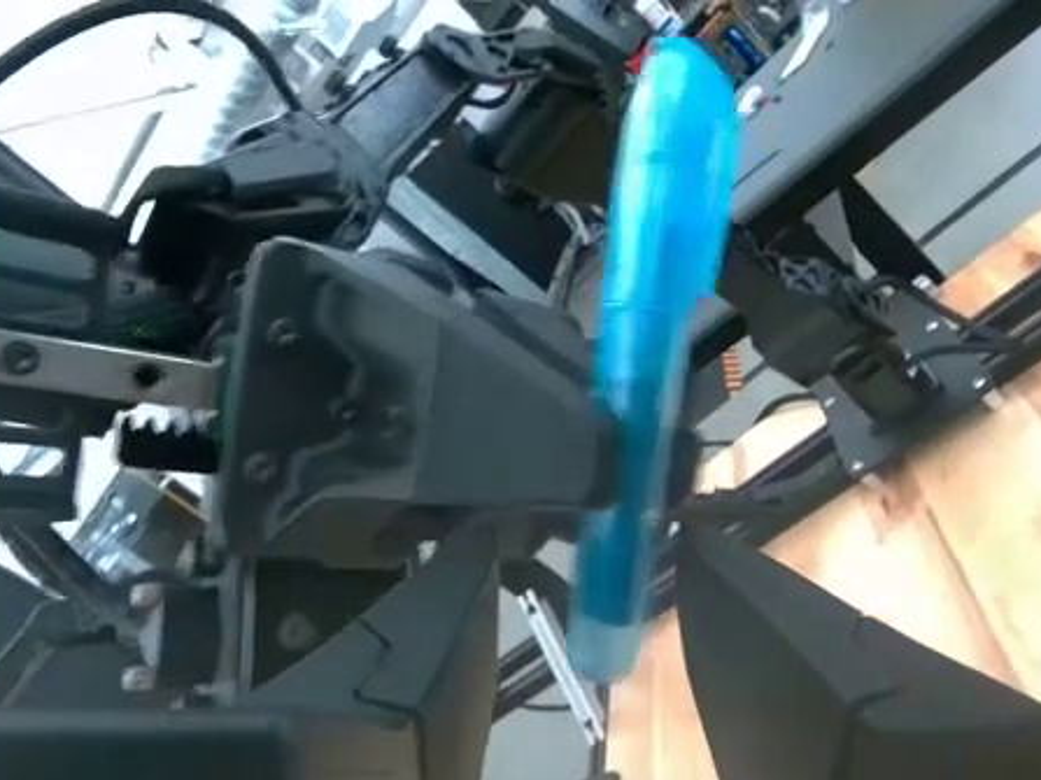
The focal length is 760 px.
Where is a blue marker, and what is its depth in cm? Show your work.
Pixel: (676, 154)
Edge pixels: (595, 680), (696, 45)
Size in pixels = sqrt((696 - 595)^2 + (680 - 45)^2) = 643 px
True size: about 8.6 cm
Distance from the camera = focal length * true size / size in pixels = 760 * 8.6 / 643 = 10.2 cm
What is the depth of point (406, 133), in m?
0.33
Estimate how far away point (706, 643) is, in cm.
9.2
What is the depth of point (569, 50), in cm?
42.6
